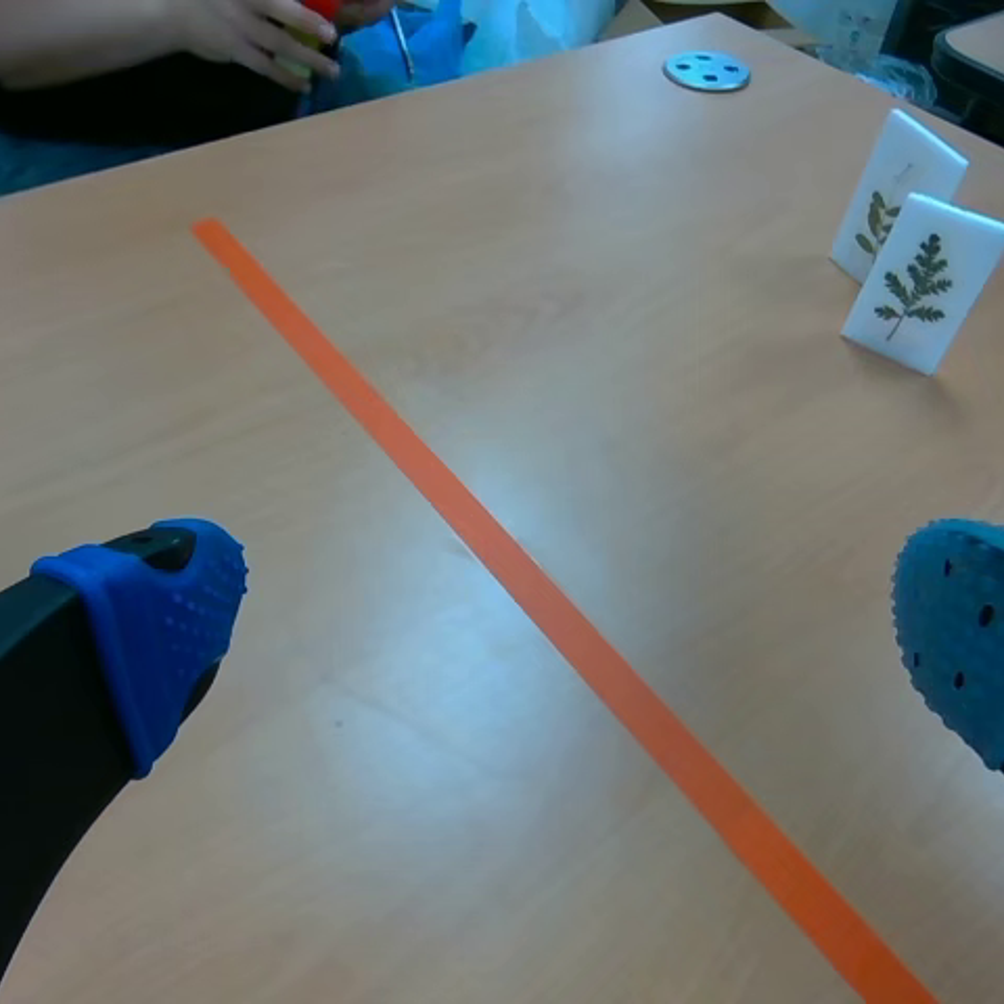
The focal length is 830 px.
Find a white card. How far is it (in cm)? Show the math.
Position in the image: (942, 252)
Edge pixels: (890, 356), (963, 210)
Size in the image = √((963 − 890)² + (356 − 210)²) = 163 px
Actual size ≈ 8.3 cm
Distance = focal length × actual size / size in the image = 830 × 8.3 / 163 = 42.3 cm
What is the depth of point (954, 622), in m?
0.098
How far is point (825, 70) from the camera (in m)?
0.695
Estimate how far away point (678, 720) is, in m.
0.322
